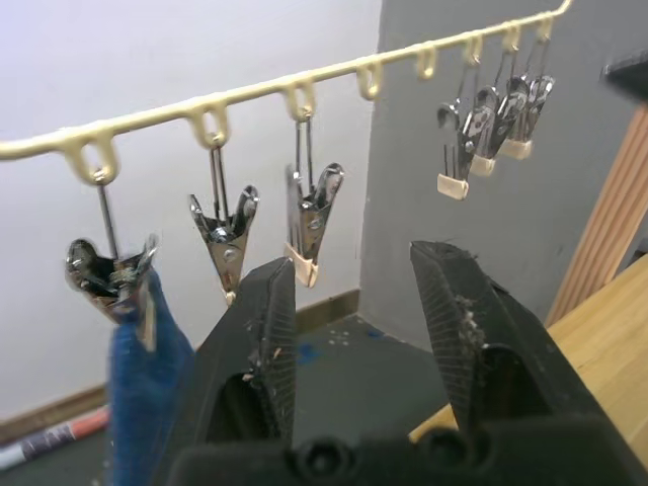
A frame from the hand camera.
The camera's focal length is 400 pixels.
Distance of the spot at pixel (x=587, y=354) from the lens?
Roughly 35.9 centimeters.
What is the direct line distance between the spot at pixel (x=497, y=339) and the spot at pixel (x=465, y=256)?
Estimated: 2.4 centimeters.
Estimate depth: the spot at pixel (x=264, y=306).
Estimated at 7.8 centimeters.
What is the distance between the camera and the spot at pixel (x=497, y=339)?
It's roughly 6.6 centimeters from the lens.
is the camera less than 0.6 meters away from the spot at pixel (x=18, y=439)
no
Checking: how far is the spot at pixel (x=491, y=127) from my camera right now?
The depth is 23.6 centimeters.
